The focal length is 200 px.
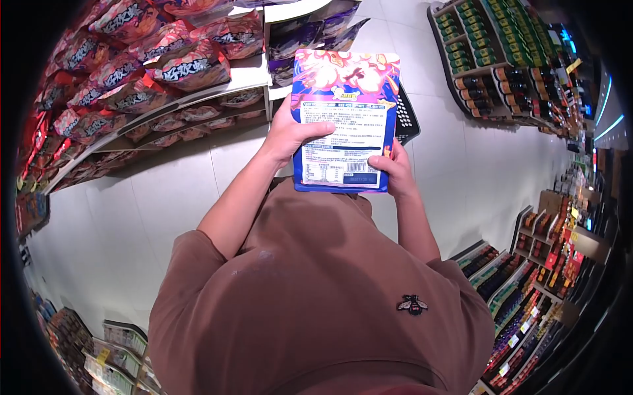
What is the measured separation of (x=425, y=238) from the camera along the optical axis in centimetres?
39.1

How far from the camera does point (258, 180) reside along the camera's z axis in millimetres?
316

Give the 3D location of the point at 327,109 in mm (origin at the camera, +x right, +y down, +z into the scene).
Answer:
(5, -147, 297)

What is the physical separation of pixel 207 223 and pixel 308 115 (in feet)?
0.84

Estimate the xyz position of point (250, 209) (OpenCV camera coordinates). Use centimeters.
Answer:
(-12.9, 1.1, 33.9)

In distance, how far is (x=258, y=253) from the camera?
0.23m

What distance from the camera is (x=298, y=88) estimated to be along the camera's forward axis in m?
0.29

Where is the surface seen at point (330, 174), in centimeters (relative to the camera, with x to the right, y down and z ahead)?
(1.1, -5.1, 35.8)

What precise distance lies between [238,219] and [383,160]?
270 millimetres

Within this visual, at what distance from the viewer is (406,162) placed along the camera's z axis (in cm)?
36.3

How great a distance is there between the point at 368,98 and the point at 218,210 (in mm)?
307

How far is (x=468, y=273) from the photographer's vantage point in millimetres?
2172

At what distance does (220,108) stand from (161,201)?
998mm

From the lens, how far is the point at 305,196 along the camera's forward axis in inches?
14.48

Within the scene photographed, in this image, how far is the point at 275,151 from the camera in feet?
0.98

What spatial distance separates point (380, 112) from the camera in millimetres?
295

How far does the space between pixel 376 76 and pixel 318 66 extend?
10.0cm
